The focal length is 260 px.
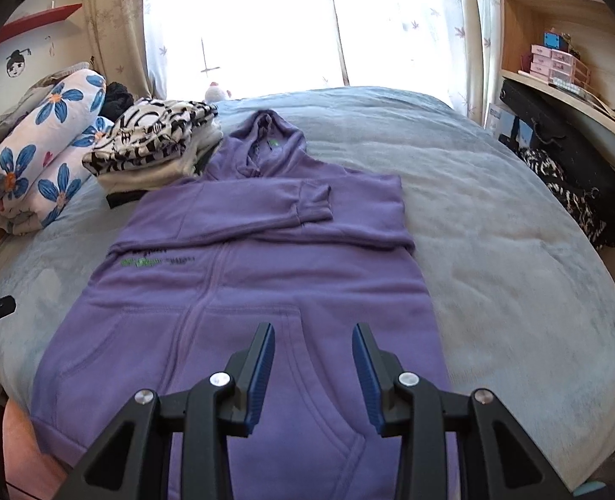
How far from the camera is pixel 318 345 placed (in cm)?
22.5

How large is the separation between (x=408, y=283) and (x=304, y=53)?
1.313 metres

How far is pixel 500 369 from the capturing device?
188mm

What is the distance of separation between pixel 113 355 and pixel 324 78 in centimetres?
140.2

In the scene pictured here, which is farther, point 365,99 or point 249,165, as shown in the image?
point 365,99

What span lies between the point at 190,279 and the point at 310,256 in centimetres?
15.7

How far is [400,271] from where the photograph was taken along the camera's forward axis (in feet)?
0.961

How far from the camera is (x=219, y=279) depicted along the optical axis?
0.307 m

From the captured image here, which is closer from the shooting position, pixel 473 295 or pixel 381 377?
pixel 381 377

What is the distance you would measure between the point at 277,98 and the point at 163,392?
3.833 feet

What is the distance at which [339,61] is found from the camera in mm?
1050

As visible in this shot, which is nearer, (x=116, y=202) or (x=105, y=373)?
(x=105, y=373)

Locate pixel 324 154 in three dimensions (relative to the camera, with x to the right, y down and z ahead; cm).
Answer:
(3.8, -21.4, 55.8)

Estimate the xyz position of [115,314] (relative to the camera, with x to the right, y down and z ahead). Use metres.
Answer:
(-0.250, 0.079, 0.263)

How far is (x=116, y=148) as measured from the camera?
45.8cm

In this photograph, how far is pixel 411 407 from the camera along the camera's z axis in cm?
6.1

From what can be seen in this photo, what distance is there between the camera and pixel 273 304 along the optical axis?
0.870 feet

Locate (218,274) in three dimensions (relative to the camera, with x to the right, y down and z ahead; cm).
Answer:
(-11.1, 3.0, 31.4)

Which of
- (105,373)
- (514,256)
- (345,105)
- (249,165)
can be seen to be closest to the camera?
(105,373)

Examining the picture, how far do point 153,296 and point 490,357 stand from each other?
1.302 ft

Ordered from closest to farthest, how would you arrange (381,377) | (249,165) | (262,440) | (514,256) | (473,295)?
(381,377) → (262,440) → (473,295) → (514,256) → (249,165)

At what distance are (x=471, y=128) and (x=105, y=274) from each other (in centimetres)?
106.7

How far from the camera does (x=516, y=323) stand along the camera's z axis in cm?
22.3
